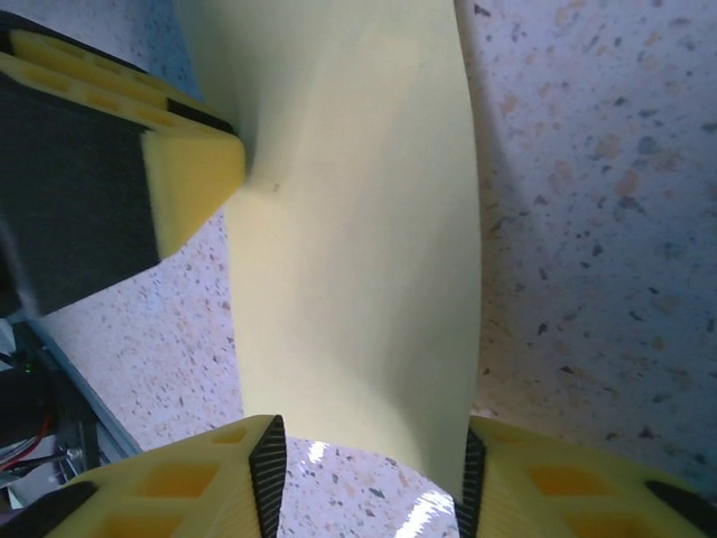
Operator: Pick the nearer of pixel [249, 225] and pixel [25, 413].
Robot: pixel [249, 225]
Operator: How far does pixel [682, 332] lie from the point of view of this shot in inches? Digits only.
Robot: 2.8
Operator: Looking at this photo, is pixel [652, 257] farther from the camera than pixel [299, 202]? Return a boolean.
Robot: False
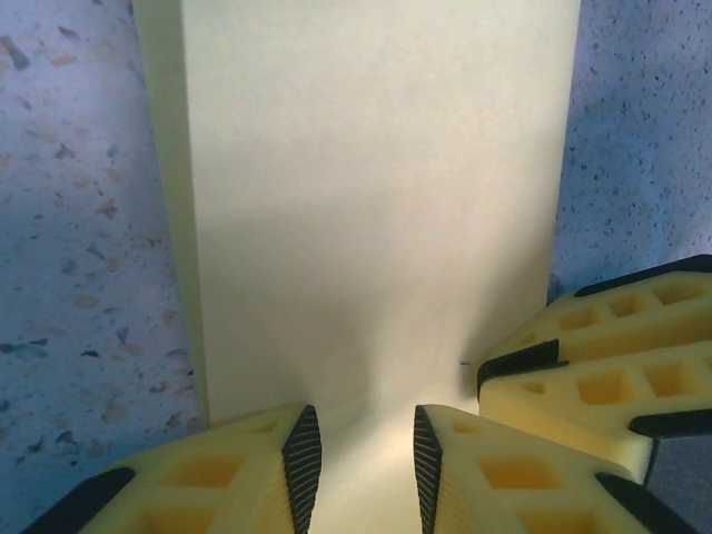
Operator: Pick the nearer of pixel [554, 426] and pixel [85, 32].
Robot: pixel [85, 32]
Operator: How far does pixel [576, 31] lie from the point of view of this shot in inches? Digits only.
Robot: 5.0
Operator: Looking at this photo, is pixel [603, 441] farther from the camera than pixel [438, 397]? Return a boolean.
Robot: False
